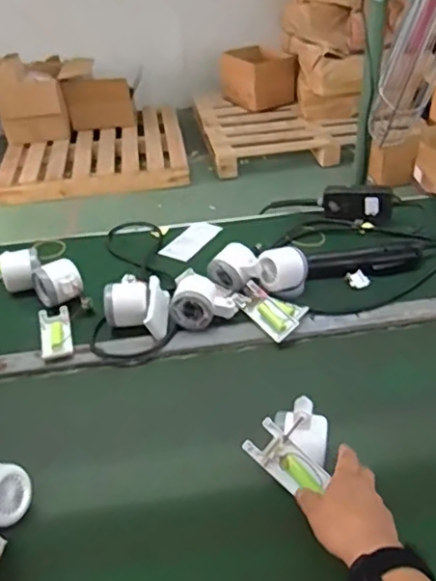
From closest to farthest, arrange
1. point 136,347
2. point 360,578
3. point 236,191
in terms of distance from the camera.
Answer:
point 360,578 < point 136,347 < point 236,191

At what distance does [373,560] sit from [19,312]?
0.65 meters

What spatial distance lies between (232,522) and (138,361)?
0.28 m

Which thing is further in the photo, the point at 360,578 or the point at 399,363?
the point at 399,363

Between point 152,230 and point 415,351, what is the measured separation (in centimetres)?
51.8

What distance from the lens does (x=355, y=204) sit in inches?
39.54

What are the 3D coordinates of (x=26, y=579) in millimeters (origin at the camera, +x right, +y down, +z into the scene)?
(-175, 265, 515)

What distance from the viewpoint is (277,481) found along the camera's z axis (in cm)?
55.1

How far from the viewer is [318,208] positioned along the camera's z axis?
1.04m

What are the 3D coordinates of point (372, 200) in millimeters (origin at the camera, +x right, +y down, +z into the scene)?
(263, -151, 991)

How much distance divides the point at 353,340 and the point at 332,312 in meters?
0.06

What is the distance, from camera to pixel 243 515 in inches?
21.97

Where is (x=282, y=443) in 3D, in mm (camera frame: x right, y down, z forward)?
(64, 151, 559)

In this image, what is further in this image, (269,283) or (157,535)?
(269,283)

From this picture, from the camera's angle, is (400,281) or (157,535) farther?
(400,281)

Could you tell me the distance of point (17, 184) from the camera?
110.21 inches

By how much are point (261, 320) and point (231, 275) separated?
88 mm

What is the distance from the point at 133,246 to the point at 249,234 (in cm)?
19.5

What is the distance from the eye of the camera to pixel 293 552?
0.51m

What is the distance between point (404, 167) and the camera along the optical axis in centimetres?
273.5

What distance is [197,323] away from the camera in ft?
2.60

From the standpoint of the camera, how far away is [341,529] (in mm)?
432

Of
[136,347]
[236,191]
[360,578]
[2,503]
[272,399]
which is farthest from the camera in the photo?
[236,191]
